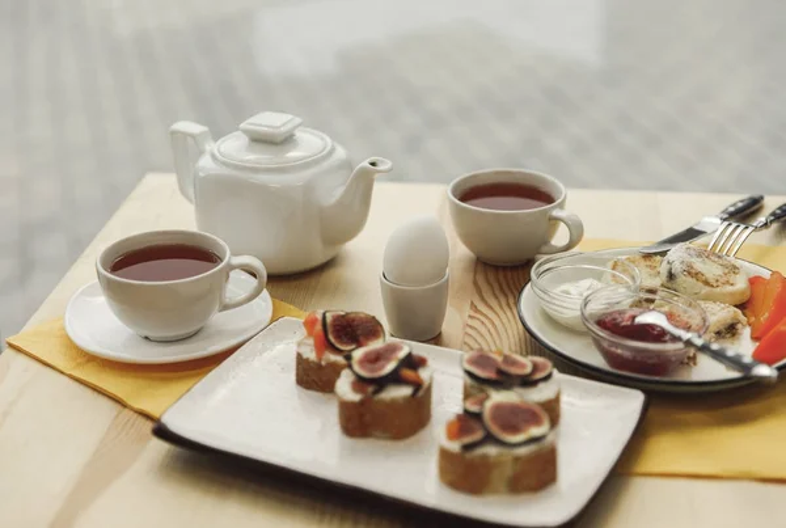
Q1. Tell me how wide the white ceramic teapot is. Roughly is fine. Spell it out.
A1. Sixteen centimetres

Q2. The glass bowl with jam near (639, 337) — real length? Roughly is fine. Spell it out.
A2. Nine centimetres

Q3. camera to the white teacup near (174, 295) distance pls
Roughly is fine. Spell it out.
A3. One hundred eight centimetres

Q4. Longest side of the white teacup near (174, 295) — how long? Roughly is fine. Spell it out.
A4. Twelve centimetres

